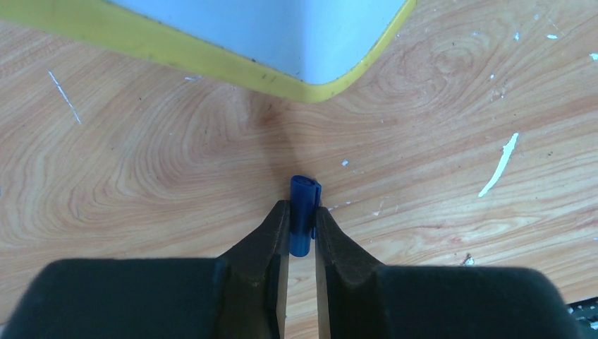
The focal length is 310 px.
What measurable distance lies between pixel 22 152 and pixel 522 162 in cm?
23.0

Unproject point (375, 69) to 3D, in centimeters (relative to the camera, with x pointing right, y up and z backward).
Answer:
(2.9, 4.2, -12.3)

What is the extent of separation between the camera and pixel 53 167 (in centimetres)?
14.0

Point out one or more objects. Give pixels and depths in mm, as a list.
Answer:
- small blue marker cap (304, 192): 135 mm

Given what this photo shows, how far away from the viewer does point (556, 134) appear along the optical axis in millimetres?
135

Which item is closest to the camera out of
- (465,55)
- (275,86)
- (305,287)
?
(275,86)

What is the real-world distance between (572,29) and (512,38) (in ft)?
0.074

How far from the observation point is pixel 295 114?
0.428 feet

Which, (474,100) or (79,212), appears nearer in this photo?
(474,100)

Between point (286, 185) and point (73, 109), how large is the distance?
97 millimetres

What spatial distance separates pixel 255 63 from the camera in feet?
0.201

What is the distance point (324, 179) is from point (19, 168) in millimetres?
143

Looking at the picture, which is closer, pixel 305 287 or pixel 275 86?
pixel 275 86

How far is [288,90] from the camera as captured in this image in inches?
2.94

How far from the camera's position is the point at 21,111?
12.9 cm

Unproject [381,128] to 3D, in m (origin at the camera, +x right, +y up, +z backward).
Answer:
(0.034, 0.019, -0.134)

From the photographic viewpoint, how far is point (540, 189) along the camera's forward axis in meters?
0.148

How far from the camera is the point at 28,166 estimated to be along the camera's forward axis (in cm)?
14.0
